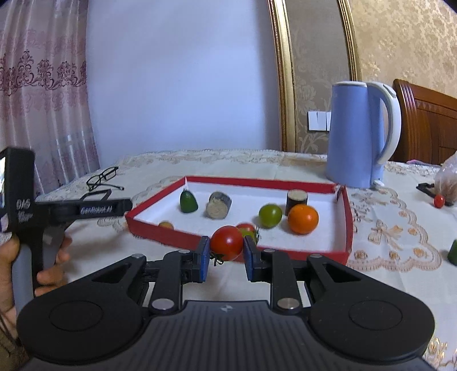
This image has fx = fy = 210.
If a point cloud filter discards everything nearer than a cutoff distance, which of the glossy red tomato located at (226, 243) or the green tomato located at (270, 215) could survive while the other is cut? the green tomato
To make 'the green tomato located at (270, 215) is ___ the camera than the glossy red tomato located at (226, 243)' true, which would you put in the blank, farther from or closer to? farther from
